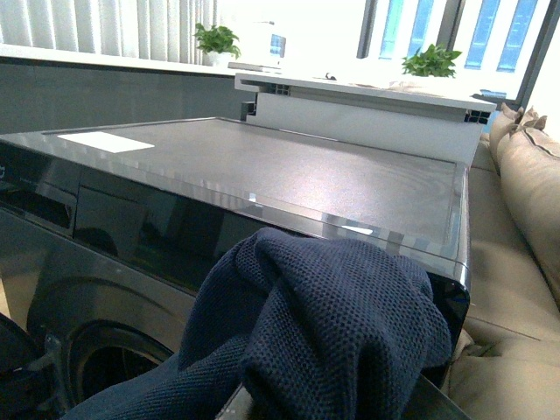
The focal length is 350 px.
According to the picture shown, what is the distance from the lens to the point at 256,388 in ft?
0.190

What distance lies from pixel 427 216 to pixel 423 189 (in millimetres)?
117

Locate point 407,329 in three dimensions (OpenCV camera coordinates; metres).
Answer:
(0.024, 0.022, 0.065)

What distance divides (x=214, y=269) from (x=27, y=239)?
485 mm

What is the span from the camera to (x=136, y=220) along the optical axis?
371 millimetres

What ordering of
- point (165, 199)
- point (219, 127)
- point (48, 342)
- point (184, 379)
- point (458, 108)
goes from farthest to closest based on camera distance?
point (219, 127), point (458, 108), point (48, 342), point (165, 199), point (184, 379)

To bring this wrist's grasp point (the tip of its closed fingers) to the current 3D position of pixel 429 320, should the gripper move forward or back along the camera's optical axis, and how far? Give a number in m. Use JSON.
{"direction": "back", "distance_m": 0.031}

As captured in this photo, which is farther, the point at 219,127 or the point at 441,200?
the point at 219,127

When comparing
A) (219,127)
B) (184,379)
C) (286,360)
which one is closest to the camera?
(286,360)

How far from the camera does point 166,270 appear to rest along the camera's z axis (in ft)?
1.189

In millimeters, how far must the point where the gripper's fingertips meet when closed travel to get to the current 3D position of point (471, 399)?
358

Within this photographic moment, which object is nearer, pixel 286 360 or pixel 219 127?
pixel 286 360

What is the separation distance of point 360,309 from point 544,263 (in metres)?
0.747

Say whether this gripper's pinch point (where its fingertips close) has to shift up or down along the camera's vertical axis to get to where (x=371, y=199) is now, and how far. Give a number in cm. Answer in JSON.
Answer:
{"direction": "up", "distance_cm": 4.0}

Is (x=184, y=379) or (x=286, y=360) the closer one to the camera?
(x=286, y=360)

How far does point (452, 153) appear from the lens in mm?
721

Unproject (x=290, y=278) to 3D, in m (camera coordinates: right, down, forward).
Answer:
(0.002, 0.013, 0.068)

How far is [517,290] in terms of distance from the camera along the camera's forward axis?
572 millimetres

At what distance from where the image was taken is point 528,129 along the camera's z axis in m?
1.069

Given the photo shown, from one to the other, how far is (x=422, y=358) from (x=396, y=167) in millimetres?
575

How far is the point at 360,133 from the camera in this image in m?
0.802

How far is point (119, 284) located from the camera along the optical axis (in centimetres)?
40.5

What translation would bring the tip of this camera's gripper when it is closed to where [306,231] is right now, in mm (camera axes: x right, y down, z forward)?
(14, -8, 192)

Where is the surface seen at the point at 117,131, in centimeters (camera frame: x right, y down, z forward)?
(-29.1, -14.8, 62.0)

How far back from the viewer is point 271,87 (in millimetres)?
895

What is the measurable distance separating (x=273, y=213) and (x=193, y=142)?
13.46 inches

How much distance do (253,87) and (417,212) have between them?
654 millimetres
